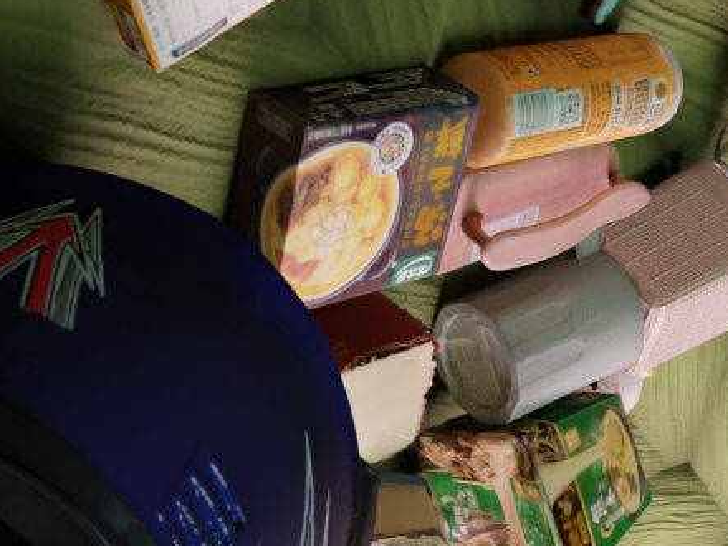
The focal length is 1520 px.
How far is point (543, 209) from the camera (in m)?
0.806
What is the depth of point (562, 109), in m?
0.780
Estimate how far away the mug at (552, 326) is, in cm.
91.0
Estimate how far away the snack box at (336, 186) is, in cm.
74.4
